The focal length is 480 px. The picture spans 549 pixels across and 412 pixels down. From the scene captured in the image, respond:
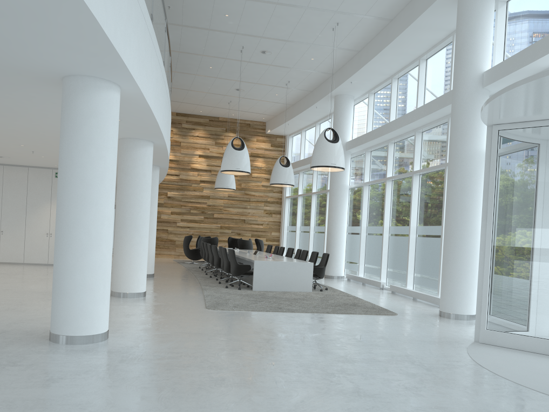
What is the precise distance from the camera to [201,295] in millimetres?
10110

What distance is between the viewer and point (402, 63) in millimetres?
13133

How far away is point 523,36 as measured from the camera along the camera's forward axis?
28.9 ft

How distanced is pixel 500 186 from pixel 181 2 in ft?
27.9

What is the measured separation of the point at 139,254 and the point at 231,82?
9737 millimetres

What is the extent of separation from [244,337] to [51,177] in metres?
11.4

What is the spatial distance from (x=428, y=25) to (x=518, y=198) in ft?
18.6

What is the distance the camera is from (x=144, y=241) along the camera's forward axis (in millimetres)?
9453

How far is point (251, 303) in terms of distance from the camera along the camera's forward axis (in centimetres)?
933

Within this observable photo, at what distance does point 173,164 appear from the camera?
872 inches

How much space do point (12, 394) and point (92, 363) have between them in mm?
1001

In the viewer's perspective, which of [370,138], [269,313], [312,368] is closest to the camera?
[312,368]

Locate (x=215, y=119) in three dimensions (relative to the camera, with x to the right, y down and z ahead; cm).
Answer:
(-277, -404, 2270)

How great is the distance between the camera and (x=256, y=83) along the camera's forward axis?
1741 cm

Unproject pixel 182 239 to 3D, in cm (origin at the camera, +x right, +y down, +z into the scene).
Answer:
(-425, 155, 2209)

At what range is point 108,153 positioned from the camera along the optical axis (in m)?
5.74

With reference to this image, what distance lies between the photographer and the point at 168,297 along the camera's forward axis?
31.3ft

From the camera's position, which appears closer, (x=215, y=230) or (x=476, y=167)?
(x=476, y=167)

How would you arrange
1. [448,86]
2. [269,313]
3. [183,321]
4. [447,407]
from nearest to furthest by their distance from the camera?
[447,407]
[183,321]
[269,313]
[448,86]

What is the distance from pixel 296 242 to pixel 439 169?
10725mm

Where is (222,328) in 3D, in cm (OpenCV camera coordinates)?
(-75, 177, 684)

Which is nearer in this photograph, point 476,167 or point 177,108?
point 476,167

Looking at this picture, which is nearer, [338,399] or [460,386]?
[338,399]
